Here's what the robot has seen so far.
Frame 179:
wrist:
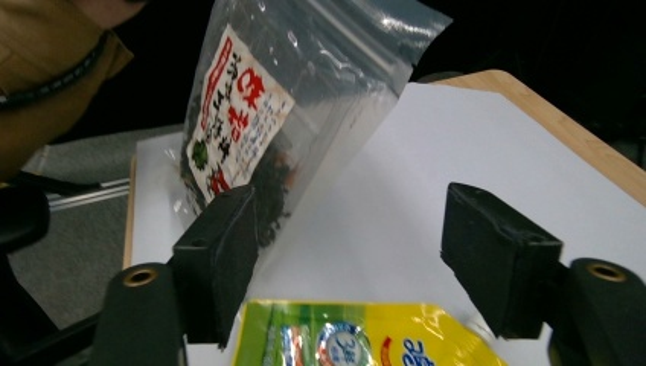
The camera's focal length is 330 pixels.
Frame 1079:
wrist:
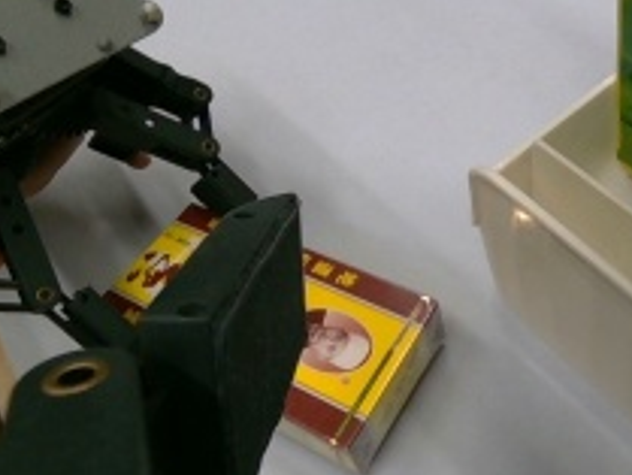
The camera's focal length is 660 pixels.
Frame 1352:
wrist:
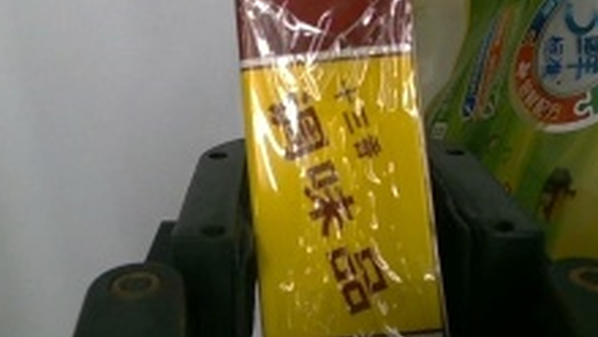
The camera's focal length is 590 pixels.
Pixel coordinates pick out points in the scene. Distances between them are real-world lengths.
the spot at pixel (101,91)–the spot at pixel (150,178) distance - 3.6cm.
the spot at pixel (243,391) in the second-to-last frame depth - 7.6cm.
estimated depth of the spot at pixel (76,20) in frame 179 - 28.2cm.
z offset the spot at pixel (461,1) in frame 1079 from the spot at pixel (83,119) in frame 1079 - 11.1cm.
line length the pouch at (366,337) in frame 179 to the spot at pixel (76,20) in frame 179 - 35.6cm.
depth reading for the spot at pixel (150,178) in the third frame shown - 21.5cm.
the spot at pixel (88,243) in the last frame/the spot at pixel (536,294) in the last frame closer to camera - The spot at pixel (536,294) in the last frame.
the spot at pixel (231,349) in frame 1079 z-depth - 7.3cm.
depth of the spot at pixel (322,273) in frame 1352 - 8.1cm.
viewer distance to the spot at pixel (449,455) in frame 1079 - 22.3cm.
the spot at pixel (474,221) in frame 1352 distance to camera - 7.8cm.
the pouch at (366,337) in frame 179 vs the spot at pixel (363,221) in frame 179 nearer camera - The pouch at (366,337) in frame 179.
